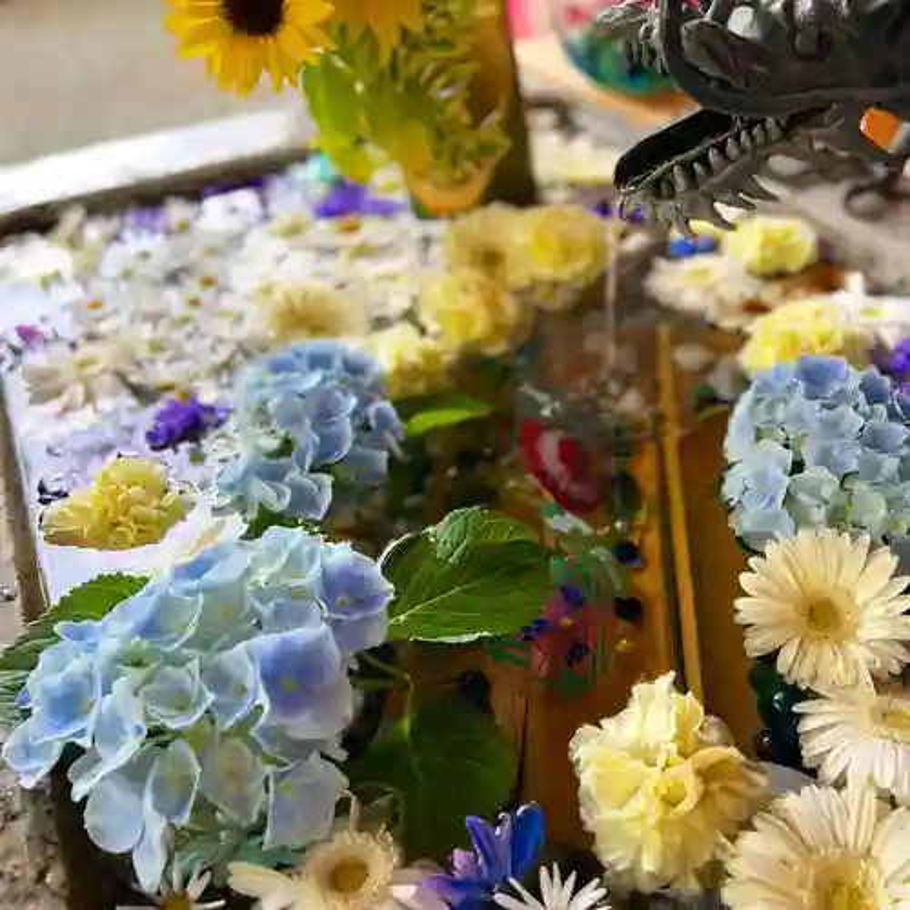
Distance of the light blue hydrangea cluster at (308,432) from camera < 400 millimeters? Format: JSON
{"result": false}
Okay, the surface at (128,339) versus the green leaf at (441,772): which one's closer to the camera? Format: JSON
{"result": "green leaf at (441,772)"}
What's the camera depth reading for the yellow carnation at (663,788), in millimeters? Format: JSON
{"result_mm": 762}
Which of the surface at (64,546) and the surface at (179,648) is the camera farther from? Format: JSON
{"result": "surface at (64,546)"}
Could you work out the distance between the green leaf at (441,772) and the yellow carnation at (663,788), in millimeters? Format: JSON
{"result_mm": 100}
